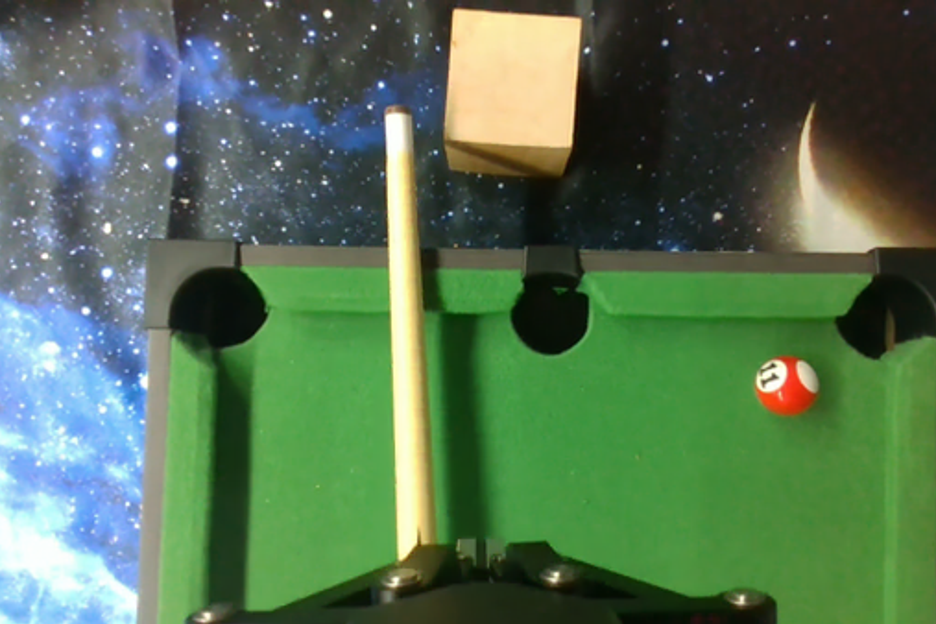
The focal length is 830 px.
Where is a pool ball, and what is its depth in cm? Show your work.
Location: (787, 386)
Edges: (756, 385), (818, 385)
Span in the image = 818 − 756 = 62 px
Actual span ≈ 2.5 cm
Depth = focal length × actual span / span in the image = 830 × 2.5 / 62 = 33.5 cm
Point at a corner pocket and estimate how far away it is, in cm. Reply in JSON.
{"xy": [876, 312], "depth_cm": 38.1}
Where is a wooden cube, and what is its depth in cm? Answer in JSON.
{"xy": [514, 91], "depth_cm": 37.3}
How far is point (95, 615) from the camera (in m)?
0.418
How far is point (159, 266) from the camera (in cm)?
35.4
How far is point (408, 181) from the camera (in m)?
0.350
